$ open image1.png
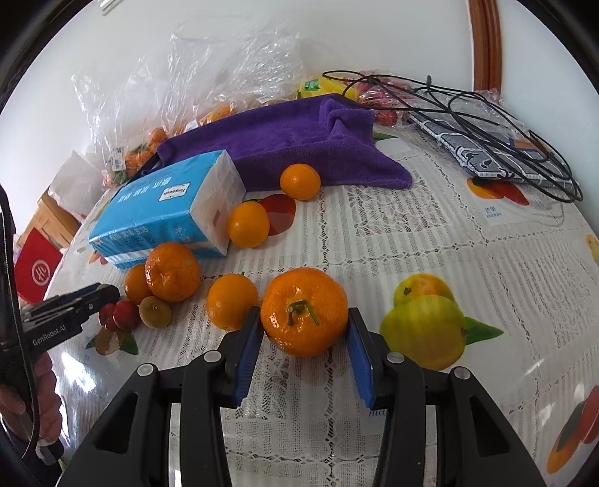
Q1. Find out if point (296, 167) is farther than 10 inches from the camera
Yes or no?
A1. no

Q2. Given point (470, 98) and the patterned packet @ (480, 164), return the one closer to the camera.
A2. patterned packet @ (480, 164)

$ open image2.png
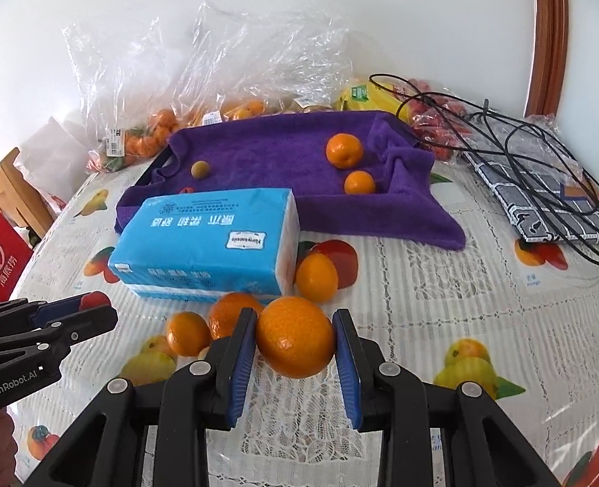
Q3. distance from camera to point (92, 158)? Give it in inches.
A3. 17.2

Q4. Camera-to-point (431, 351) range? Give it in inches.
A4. 6.9

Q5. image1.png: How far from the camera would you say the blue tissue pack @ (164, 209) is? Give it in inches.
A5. 5.5

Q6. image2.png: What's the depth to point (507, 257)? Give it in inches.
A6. 8.3

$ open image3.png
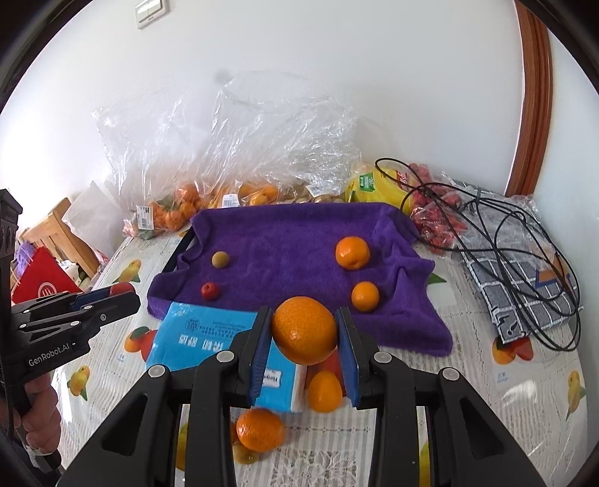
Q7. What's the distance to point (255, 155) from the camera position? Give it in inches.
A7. 14.2

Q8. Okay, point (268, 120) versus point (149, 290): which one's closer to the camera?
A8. point (149, 290)

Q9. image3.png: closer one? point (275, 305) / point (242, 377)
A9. point (242, 377)

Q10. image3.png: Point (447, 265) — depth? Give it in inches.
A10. 11.2

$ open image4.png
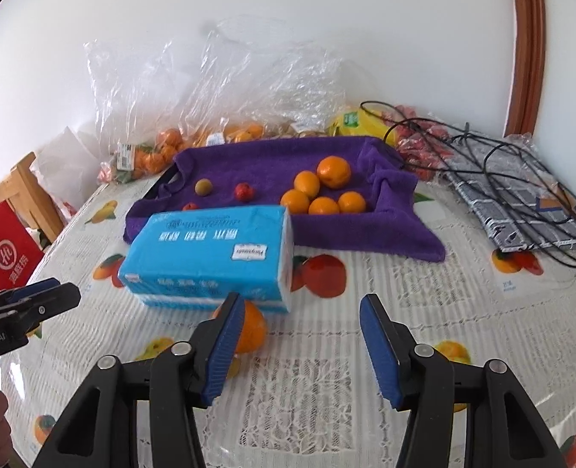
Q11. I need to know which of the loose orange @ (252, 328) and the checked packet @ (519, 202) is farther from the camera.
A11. checked packet

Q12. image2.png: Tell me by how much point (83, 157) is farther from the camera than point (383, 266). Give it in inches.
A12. 10.5

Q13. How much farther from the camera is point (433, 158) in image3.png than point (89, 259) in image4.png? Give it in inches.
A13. 3.6

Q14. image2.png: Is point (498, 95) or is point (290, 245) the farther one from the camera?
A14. point (498, 95)

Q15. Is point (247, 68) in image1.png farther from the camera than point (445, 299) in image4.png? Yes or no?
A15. yes

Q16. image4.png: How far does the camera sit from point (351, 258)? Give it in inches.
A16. 10.1

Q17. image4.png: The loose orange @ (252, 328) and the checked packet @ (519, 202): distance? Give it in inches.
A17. 14.6

